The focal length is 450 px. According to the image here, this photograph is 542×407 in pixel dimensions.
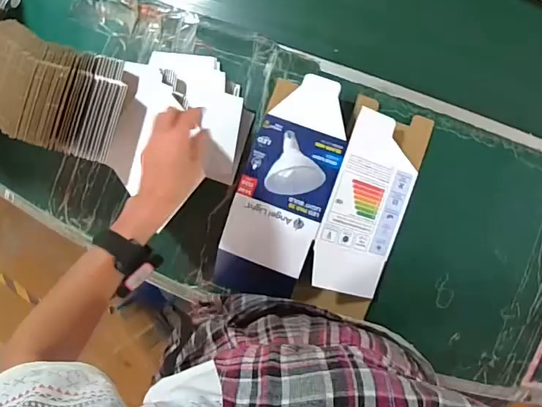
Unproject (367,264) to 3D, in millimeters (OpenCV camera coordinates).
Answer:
(134, 89, 630)

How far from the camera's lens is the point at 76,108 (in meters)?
0.56

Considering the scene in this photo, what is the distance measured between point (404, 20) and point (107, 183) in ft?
1.74

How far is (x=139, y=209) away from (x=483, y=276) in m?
0.49

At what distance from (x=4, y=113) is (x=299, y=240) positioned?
45.1 cm

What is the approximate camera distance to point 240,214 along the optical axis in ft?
2.04

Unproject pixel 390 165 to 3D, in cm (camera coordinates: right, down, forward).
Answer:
(16.8, -5.2, 61.9)

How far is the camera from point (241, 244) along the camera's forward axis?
24.52 inches

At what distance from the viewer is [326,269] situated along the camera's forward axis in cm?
61.3

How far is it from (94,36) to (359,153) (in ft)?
1.58

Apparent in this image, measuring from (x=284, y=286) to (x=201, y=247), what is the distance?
0.14 meters

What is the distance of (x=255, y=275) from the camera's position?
0.64 metres

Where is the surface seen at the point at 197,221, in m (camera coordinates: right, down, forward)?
(-0.110, 0.028, 0.677)

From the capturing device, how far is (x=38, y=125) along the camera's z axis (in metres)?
0.56

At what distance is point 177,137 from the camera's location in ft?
1.64

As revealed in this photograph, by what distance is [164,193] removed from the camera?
0.47 meters

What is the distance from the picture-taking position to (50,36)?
712 mm
